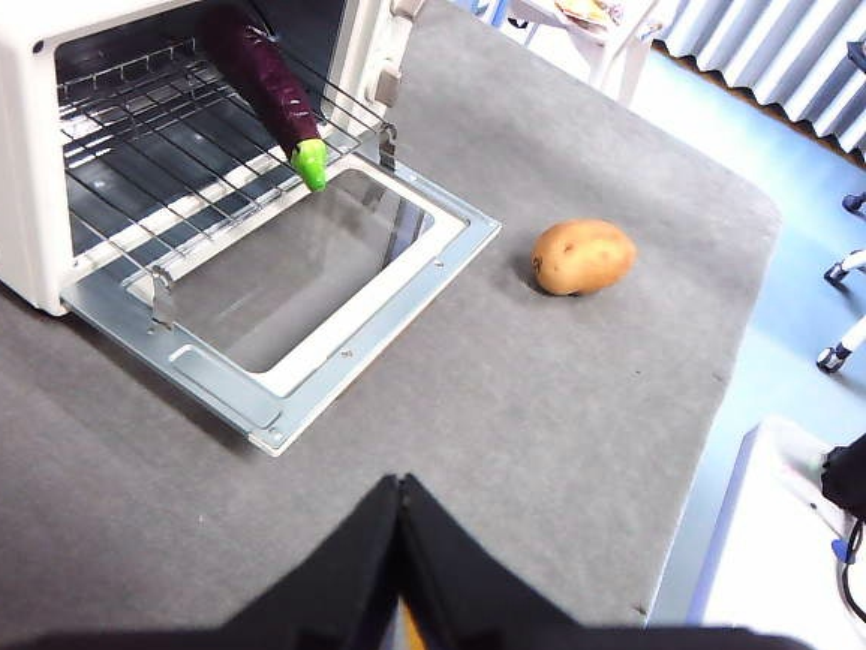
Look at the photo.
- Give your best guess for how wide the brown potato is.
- Probably around 6.3 cm.
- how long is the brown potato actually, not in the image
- Looks like 9.1 cm.
